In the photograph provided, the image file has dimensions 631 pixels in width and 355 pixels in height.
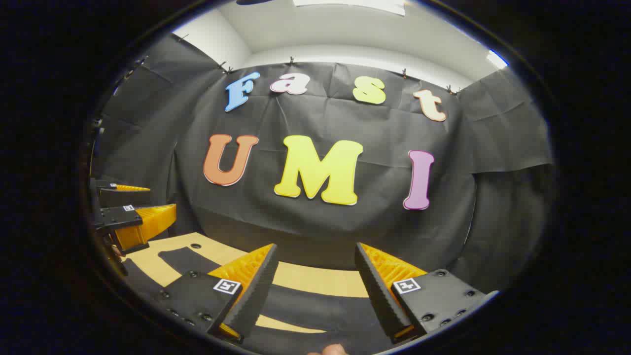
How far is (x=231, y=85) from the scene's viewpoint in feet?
2.67

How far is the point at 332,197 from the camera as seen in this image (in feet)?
2.23

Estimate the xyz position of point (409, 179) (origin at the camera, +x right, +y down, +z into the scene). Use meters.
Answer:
(0.435, -0.009, 0.654)

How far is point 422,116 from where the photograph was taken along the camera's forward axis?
2.312ft

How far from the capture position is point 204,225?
2.330 ft

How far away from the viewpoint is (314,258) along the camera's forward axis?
25.72 inches

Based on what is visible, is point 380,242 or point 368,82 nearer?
point 380,242

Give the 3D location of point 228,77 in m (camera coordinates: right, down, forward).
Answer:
(-0.660, -0.893, 0.821)

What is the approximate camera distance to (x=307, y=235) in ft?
2.19

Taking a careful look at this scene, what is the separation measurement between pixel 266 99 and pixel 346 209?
0.80m

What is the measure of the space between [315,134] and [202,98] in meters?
0.93

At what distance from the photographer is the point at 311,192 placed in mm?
692

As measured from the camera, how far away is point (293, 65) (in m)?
0.82

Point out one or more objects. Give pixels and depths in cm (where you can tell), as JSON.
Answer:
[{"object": "dark cloth", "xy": [316, 307]}, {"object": "table", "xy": [316, 278], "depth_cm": 54.5}]

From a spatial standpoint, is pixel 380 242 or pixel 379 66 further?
pixel 379 66

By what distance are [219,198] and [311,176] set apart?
0.49m

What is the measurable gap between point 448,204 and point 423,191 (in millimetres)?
203
